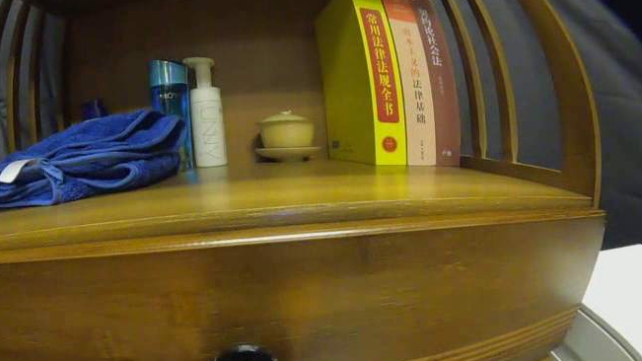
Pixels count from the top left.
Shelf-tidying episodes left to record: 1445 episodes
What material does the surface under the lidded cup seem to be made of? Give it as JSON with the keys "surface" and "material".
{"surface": "shelf", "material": "wood"}
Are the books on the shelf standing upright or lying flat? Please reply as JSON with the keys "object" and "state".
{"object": "books", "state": "upright"}
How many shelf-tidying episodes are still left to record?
1445 episodes
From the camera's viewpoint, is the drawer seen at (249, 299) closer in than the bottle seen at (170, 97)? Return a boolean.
true
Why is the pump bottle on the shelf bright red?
The pump bottle is actually white, not red.
